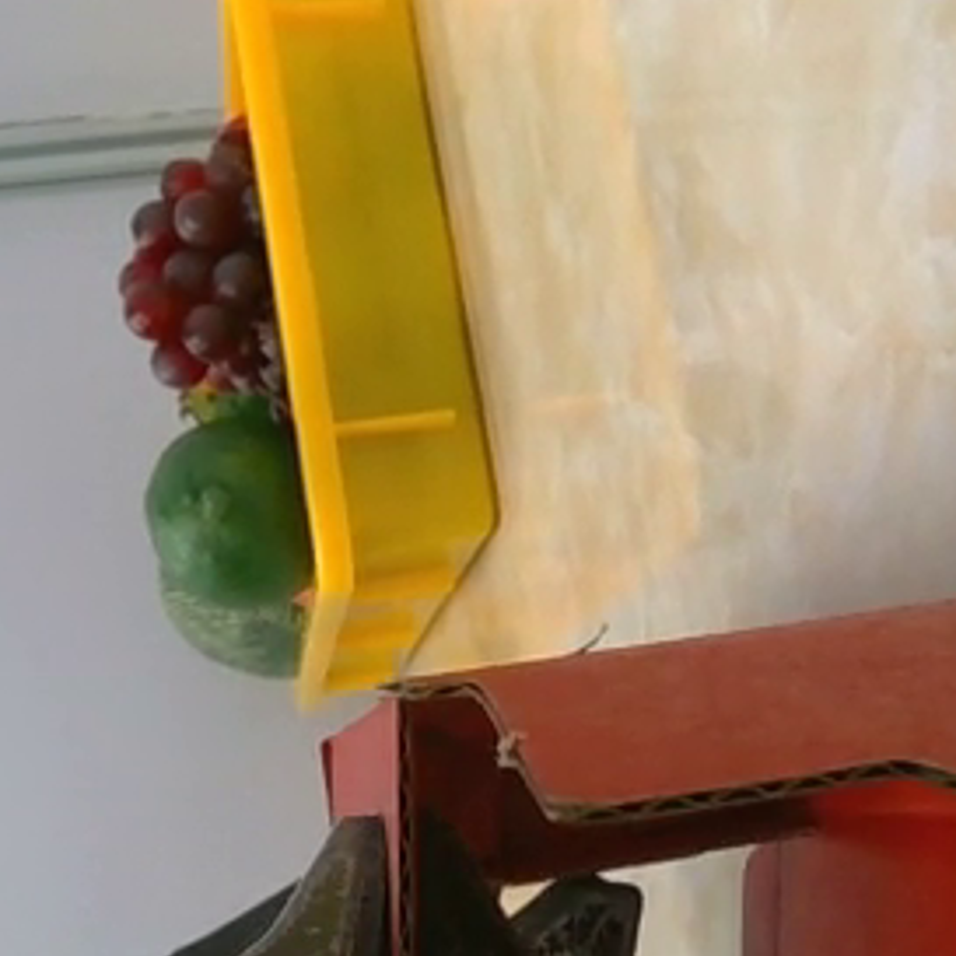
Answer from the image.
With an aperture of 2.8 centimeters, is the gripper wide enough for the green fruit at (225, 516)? Nope
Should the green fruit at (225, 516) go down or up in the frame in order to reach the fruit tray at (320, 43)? up
